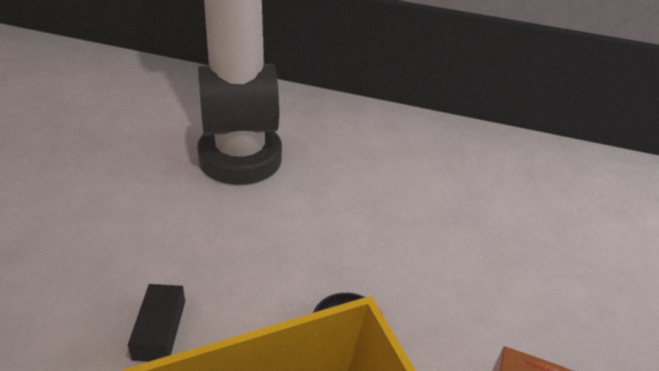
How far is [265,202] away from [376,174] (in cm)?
18.1

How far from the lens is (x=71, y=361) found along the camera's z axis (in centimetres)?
55.3

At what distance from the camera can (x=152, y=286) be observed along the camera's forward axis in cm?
59.7

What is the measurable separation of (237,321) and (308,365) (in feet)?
0.591

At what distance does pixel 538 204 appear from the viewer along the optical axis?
80.4 centimetres

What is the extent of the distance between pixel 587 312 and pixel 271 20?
687 mm

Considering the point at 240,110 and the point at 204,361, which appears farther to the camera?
the point at 240,110

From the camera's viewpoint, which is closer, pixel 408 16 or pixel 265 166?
pixel 265 166

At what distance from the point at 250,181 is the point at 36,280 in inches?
11.71

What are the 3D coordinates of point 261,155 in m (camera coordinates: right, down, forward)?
(-0.099, -0.043, 0.788)

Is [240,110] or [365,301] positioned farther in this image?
[240,110]

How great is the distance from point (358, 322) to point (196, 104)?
0.625 metres

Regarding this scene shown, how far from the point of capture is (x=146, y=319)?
1.852 ft

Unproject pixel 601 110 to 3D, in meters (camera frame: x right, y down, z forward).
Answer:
(0.457, -0.126, 0.908)

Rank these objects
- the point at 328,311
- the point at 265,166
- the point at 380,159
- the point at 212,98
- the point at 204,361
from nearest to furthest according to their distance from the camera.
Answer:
1. the point at 204,361
2. the point at 328,311
3. the point at 212,98
4. the point at 265,166
5. the point at 380,159

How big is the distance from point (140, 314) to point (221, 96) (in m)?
0.297

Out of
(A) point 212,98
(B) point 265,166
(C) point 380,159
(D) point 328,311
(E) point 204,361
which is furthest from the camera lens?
(C) point 380,159

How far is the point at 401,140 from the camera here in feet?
2.975

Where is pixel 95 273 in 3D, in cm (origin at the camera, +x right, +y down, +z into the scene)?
(-27.8, 10.4, 64.3)

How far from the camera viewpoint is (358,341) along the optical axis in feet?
1.493

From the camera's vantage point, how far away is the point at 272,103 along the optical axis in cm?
72.9

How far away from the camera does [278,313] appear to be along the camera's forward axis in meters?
0.618

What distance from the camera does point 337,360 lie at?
0.461m
